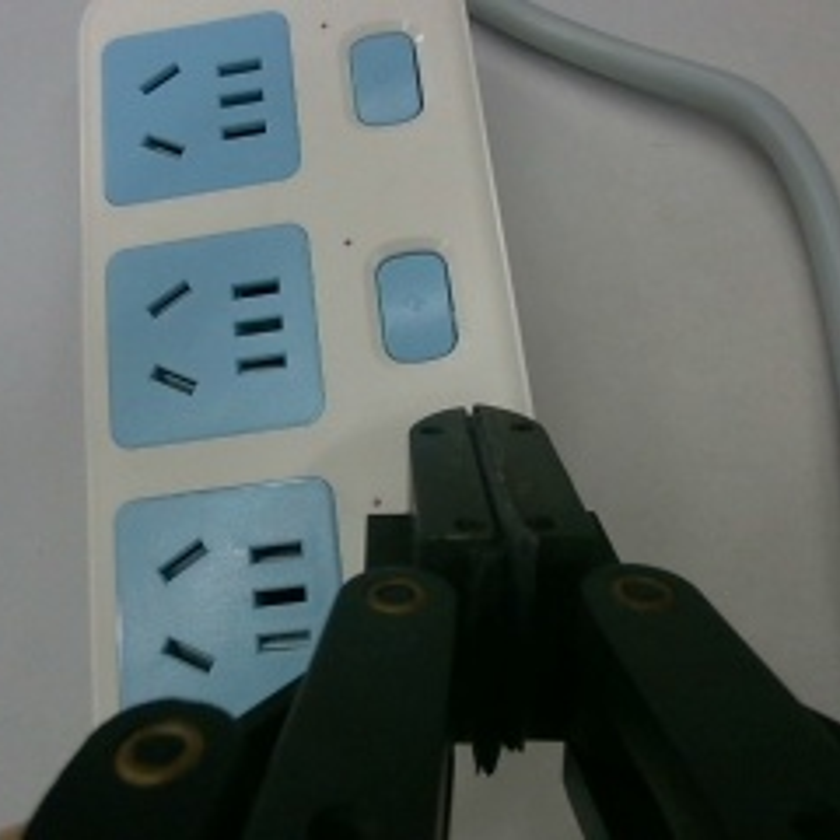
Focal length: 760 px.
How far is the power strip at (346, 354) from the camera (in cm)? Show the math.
Real size ≈ 7.1 cm
Edges: (85, 359), (519, 351)
Size in the image = √((519 − 85)² + (359 − 351)²) = 434 px
Distance = focal length × real size ÷ size in the image = 760 × 7.1 ÷ 434 = 12.4 cm
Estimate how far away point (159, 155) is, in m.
0.133
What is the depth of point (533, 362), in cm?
14.7
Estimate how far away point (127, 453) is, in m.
0.121
